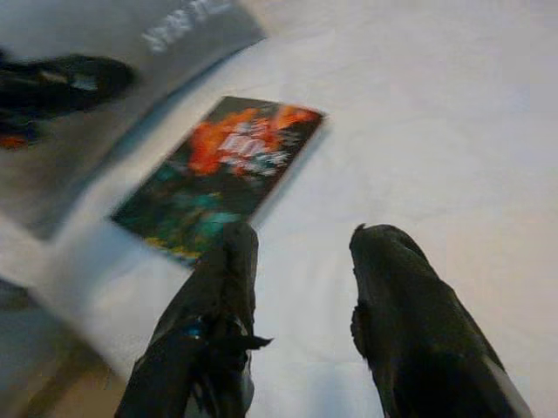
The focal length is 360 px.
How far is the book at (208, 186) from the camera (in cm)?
36.6
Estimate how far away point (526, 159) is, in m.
0.30
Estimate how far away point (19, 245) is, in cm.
41.6
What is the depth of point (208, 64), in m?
0.49
